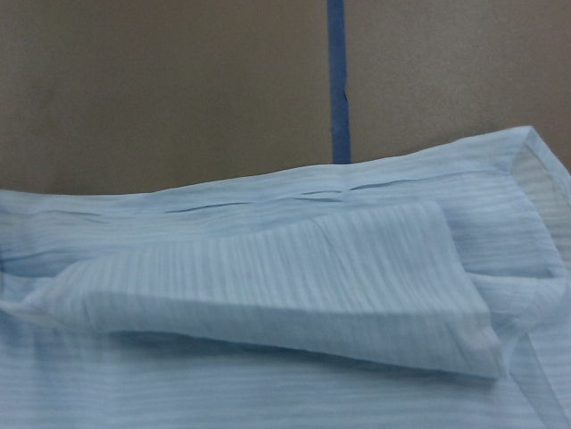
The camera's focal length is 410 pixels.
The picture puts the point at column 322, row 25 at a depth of 24.0 cm.
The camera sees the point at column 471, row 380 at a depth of 18.5 cm.
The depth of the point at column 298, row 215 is 21.0 cm.
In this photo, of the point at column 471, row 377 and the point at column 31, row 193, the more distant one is the point at column 31, row 193.
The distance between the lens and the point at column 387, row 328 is 18.4 cm.
